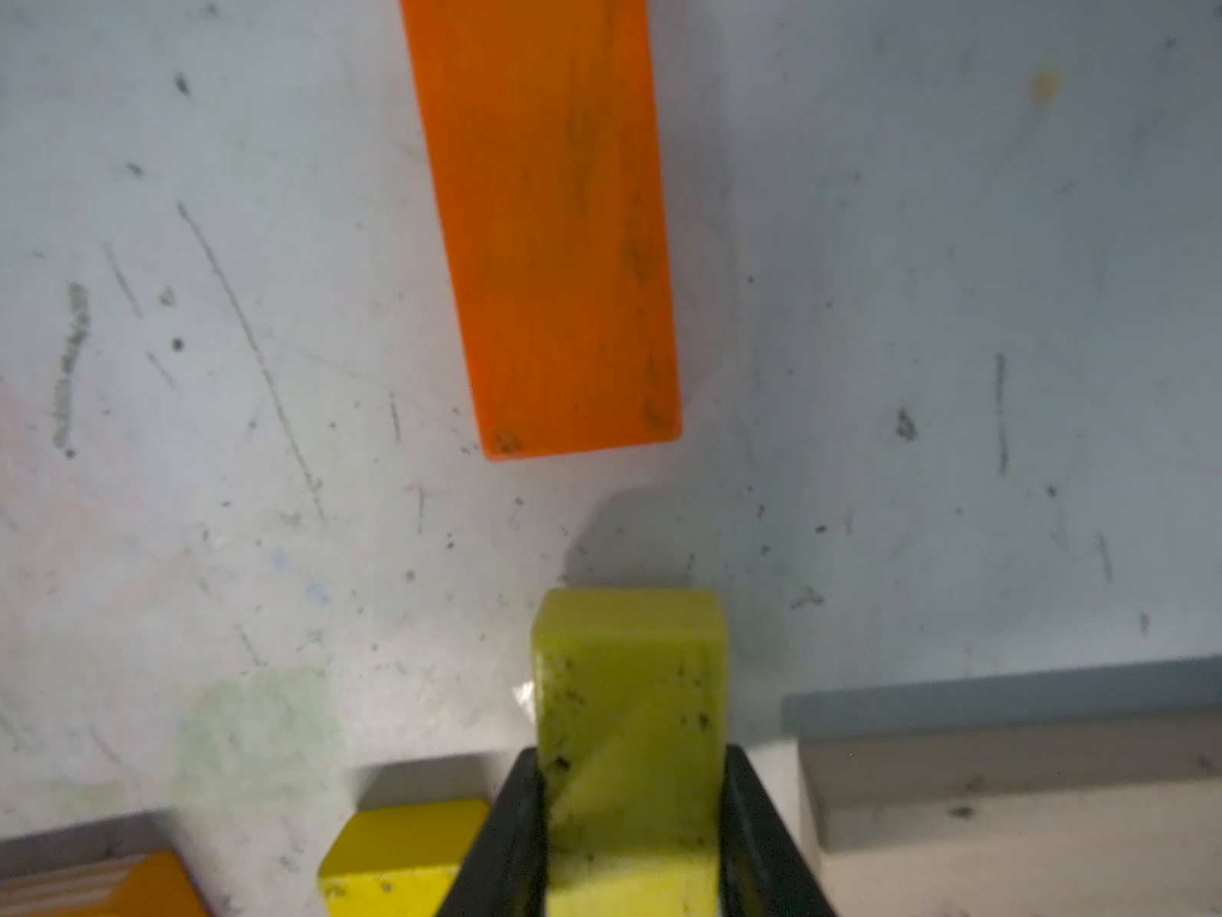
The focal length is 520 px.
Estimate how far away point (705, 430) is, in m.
0.08
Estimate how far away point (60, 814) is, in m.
0.11
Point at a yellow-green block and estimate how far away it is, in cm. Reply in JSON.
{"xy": [629, 674], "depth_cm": 7.3}
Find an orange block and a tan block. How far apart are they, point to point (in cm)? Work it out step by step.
Orange block: at (554, 236), depth ≈ 6.5 cm
Tan block: at (1070, 793), depth ≈ 8.5 cm
Difference across the image ≈ 11.3 cm
Depth difference = 8.5 − 6.5 = 2.0 cm
Straight-line distance = √(difference across the image² + depth difference²) = √(11.3² + 2.0²) = 11.5 cm
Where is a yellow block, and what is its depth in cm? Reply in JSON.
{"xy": [395, 858], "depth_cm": 9.6}
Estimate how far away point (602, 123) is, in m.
0.06
